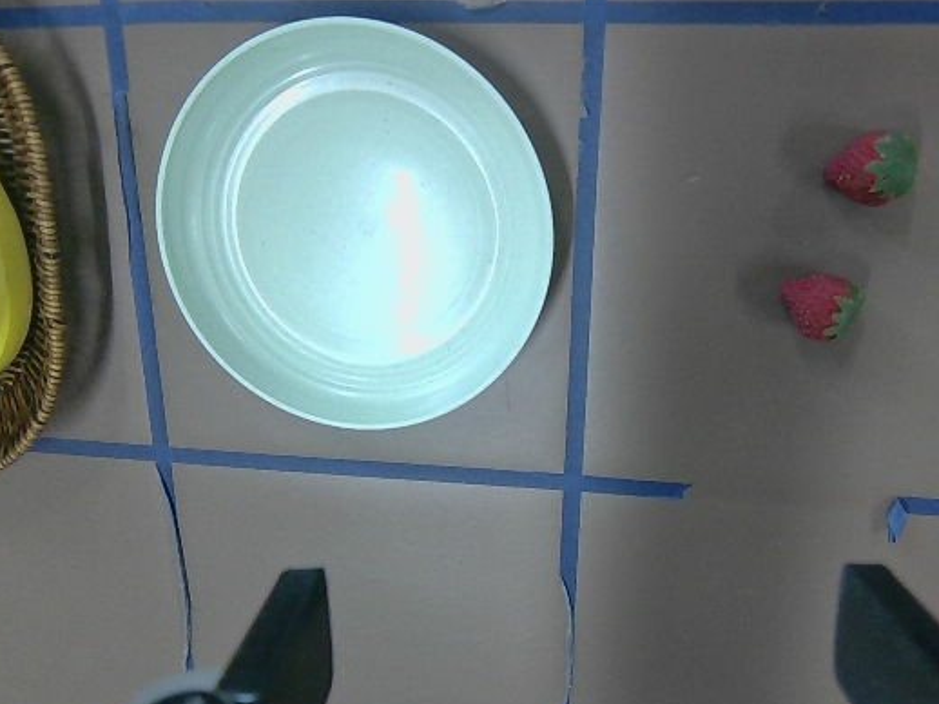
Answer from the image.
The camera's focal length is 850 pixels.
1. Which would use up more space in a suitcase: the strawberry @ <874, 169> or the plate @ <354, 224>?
the plate
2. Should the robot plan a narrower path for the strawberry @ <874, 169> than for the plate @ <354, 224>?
yes
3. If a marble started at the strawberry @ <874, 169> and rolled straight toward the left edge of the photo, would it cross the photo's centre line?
yes
